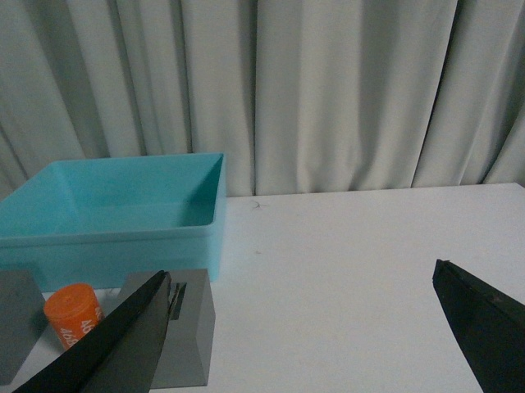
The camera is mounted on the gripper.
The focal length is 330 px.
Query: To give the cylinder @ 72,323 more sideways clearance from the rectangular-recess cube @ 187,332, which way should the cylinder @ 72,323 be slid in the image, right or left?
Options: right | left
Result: left
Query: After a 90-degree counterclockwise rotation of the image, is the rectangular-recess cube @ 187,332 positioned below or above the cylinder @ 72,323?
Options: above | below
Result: above
